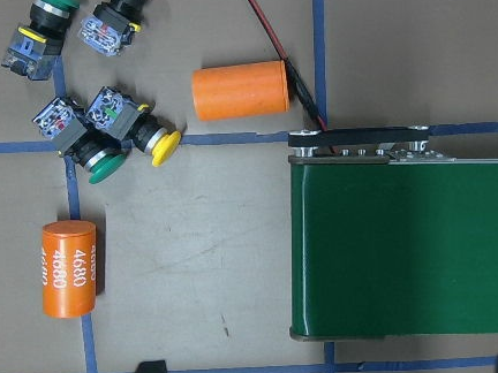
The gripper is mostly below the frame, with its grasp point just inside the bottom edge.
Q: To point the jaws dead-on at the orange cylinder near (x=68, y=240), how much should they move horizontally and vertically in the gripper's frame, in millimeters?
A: 209 millimeters to the left and 34 millimeters down
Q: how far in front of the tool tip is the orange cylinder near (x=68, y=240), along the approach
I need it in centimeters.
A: 31.5 centimeters
